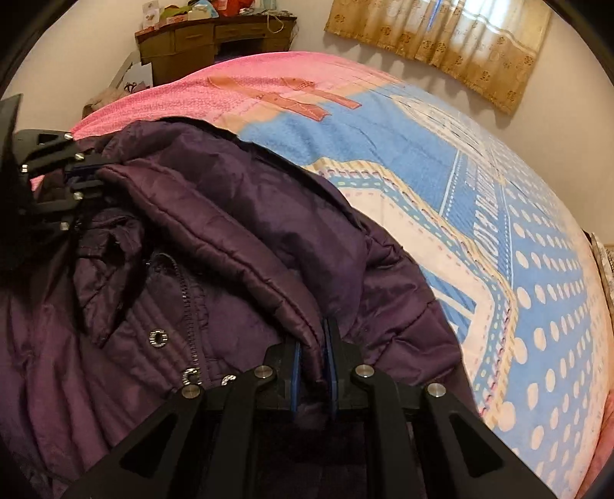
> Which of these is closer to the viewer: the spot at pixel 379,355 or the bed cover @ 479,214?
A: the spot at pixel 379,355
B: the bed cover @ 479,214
A
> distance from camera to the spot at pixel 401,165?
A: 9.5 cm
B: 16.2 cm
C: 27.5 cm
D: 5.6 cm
C
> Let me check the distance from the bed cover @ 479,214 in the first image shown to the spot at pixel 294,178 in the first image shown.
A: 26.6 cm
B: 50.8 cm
A
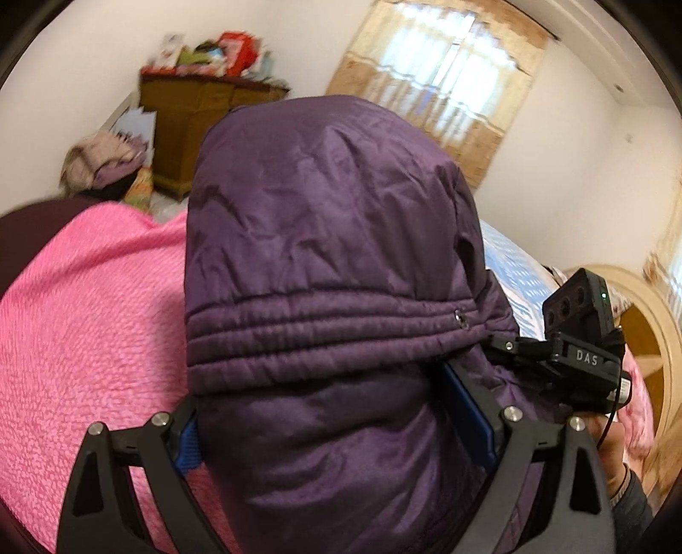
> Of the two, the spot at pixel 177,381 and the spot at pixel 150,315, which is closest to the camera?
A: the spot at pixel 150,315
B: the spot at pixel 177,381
B
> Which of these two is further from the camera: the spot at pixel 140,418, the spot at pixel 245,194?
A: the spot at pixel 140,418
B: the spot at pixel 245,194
A
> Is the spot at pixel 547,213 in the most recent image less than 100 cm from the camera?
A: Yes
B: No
B
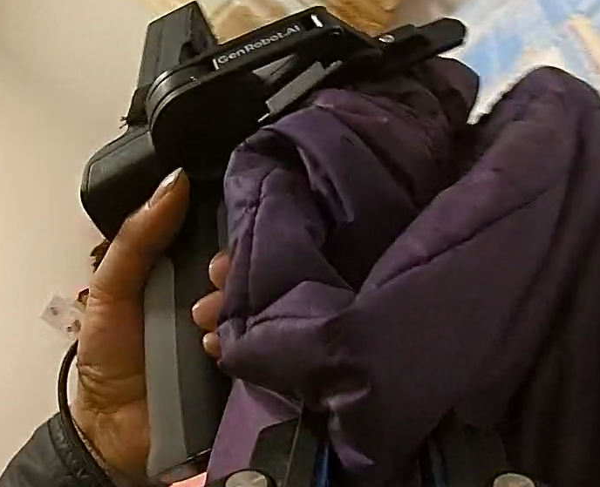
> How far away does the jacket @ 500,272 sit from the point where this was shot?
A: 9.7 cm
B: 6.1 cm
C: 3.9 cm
A
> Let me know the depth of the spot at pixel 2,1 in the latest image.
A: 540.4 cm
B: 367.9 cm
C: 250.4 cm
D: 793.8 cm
C
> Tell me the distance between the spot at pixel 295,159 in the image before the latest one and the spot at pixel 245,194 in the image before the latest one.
2.3 cm
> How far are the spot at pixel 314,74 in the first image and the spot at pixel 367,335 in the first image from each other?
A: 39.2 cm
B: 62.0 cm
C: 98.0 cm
B
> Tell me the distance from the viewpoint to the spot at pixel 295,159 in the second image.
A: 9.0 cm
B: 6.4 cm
A
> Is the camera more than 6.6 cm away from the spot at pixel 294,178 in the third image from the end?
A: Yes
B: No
A
